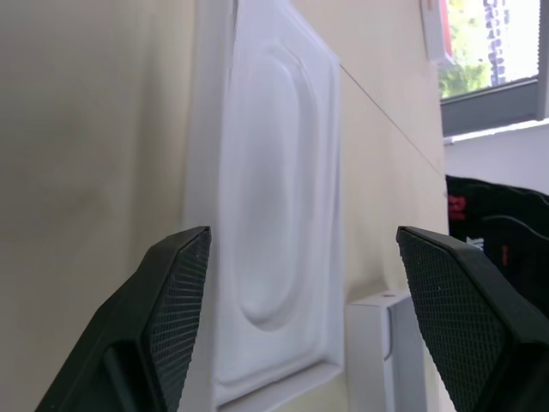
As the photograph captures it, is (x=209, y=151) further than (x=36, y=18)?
Yes

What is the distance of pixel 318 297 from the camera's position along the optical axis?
0.175 metres

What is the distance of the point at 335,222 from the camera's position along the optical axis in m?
0.190

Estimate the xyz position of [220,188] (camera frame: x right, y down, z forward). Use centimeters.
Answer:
(-1.8, -0.7, 11.4)

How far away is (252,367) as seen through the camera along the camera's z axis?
5.07 inches

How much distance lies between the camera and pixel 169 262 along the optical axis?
0.072 m

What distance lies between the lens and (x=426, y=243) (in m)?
0.085

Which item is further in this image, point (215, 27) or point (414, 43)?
point (414, 43)

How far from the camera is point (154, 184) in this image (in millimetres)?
106

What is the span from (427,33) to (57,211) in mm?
547

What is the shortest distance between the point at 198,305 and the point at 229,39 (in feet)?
0.303

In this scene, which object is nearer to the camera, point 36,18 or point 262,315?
point 36,18

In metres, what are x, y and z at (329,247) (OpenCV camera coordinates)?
(0.030, 0.022, 0.185)

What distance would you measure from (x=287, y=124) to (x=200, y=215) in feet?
0.233

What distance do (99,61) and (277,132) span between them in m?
0.078

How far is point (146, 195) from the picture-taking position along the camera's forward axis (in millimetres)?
104

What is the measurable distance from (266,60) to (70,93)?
8.2 cm

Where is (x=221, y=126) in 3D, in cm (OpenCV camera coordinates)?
(-1.8, -2.8, 11.7)

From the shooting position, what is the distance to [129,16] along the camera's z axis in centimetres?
10.4

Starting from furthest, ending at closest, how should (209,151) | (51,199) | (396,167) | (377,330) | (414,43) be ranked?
1. (414,43)
2. (396,167)
3. (377,330)
4. (209,151)
5. (51,199)

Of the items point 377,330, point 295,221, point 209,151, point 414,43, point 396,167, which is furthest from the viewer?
point 414,43

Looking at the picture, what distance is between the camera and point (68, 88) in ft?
0.290
